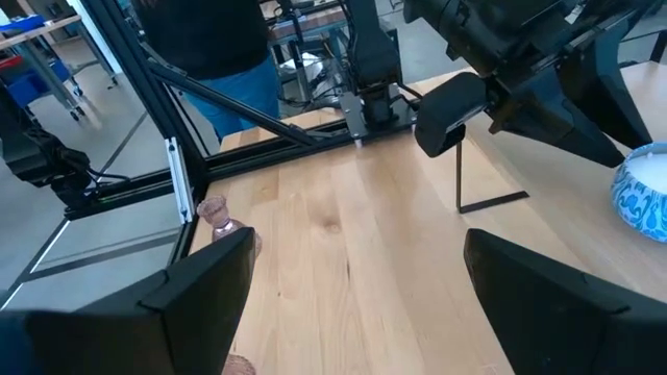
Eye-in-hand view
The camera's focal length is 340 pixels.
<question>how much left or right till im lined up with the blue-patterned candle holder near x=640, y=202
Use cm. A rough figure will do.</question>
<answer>16 cm to the right</answer>
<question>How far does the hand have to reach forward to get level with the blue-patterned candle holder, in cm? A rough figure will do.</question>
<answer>approximately 8 cm</answer>
